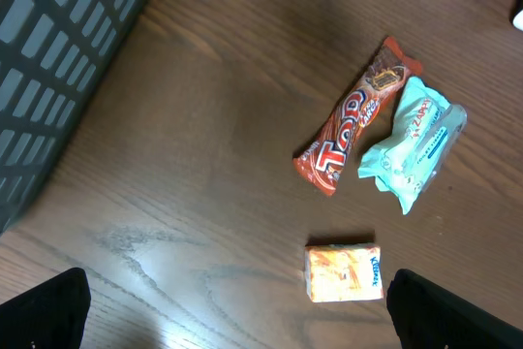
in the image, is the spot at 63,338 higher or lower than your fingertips lower
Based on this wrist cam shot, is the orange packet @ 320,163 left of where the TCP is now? no
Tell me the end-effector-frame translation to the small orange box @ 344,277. 10.5 cm to the right, 15.3 cm down, 16.1 cm forward
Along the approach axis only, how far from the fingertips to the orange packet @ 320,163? around 21.6 cm
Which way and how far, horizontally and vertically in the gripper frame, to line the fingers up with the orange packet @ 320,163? 8.2 cm to the right, 5.5 cm down
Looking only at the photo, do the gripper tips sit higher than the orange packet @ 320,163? no
